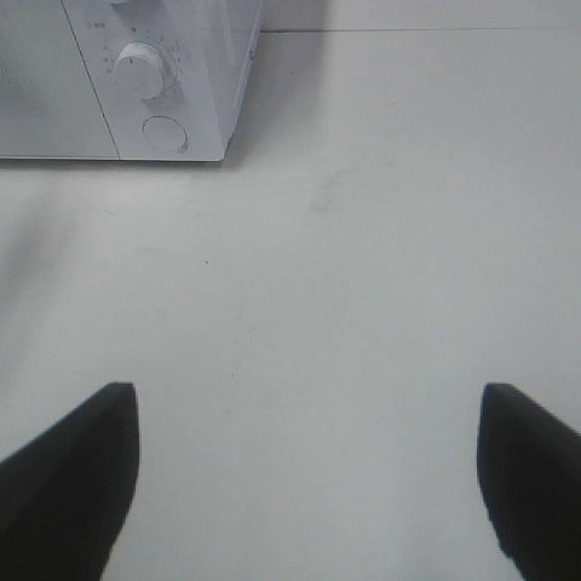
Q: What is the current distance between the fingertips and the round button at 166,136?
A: Roughly 0.427 m.
